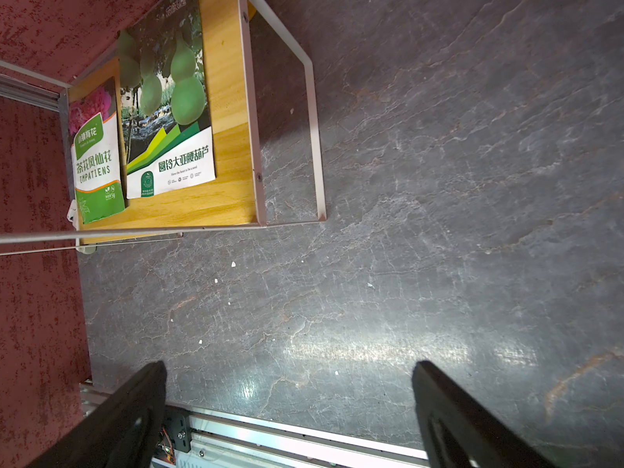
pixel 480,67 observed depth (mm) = 291
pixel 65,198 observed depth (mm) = 660
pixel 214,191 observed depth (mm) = 229
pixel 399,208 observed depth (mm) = 327
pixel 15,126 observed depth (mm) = 579
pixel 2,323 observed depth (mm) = 519
